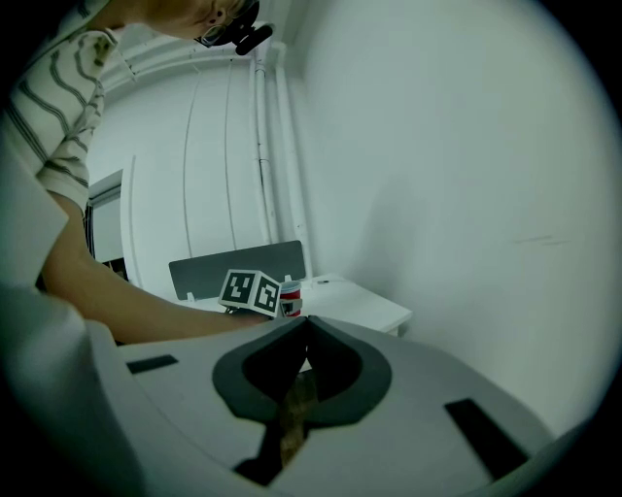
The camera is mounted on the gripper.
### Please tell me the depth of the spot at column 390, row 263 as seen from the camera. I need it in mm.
582 mm

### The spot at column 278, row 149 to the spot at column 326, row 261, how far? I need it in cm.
86.9 cm

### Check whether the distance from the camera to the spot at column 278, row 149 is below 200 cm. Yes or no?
Yes

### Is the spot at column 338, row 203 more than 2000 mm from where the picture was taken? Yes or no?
No

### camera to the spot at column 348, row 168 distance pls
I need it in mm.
725 mm

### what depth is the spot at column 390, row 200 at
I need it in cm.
52.9 cm

